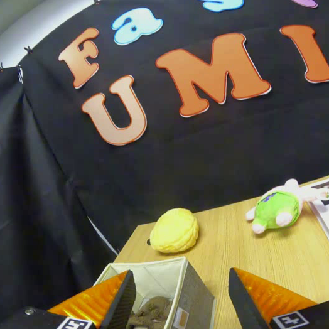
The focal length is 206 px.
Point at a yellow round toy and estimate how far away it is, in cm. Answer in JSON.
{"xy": [174, 229], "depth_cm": 57.5}
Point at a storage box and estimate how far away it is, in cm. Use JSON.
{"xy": [174, 324], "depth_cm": 20.9}
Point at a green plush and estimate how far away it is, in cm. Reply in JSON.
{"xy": [277, 208], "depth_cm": 44.8}
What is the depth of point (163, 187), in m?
0.903
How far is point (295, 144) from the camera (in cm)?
66.3
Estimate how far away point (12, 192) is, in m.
0.696
